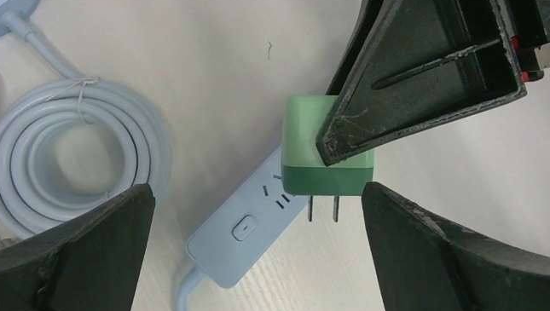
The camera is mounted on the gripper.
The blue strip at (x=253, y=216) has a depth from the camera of 10.0 in.
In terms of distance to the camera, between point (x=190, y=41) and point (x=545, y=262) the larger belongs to point (x=190, y=41).
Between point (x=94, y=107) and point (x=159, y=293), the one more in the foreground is point (x=94, y=107).
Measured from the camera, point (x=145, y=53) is 10.9 in away.
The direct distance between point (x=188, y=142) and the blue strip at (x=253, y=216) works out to 3.0 in.
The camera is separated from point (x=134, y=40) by 10.8 in.
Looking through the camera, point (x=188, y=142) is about 10.9 in away.
